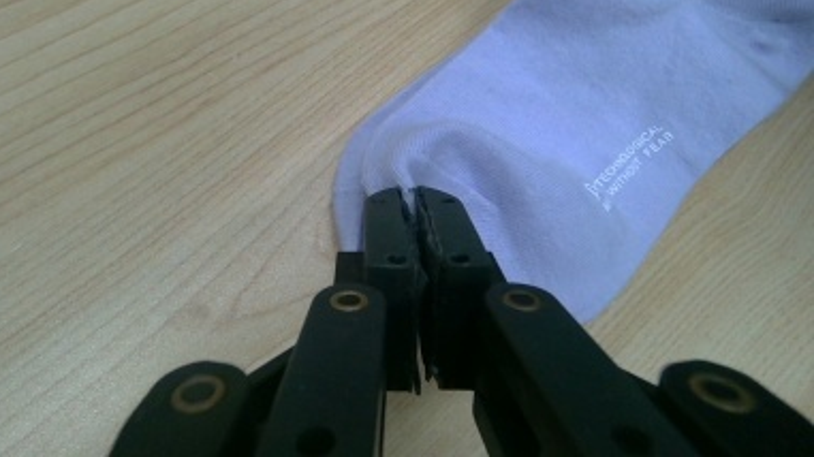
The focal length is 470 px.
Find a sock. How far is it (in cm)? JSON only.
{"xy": [569, 122], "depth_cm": 14.5}
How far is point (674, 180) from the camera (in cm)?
14.5
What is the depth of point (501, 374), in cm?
6.8
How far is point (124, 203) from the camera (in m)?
0.127
